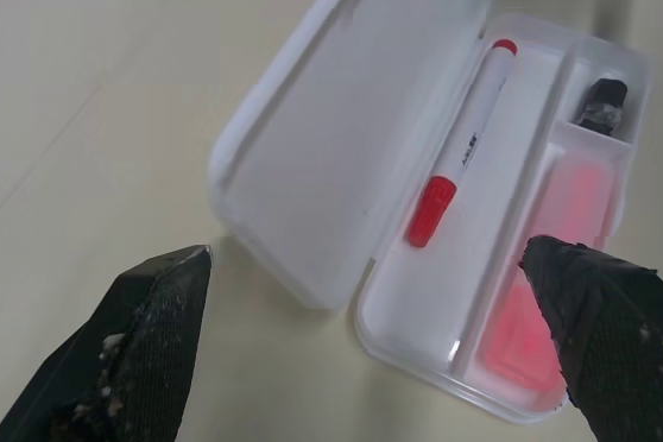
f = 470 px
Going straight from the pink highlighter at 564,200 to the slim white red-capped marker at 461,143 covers 5 cm.
